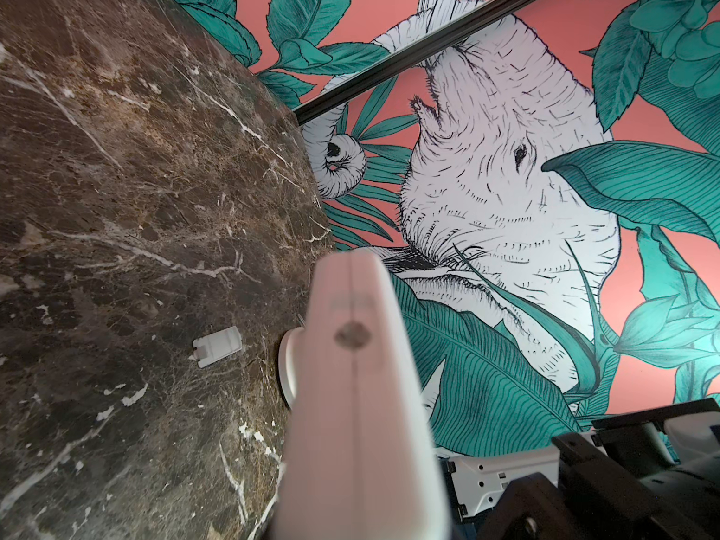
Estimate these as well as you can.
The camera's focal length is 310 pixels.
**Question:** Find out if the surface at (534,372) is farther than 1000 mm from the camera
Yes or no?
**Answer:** no

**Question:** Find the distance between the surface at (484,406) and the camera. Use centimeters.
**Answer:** 76.5 cm

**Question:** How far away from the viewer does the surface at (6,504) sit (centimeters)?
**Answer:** 15.8 cm

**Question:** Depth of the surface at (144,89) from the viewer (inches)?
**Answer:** 12.8 in

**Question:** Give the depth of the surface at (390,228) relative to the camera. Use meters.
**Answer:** 0.804 m

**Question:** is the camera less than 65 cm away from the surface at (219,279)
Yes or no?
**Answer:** yes

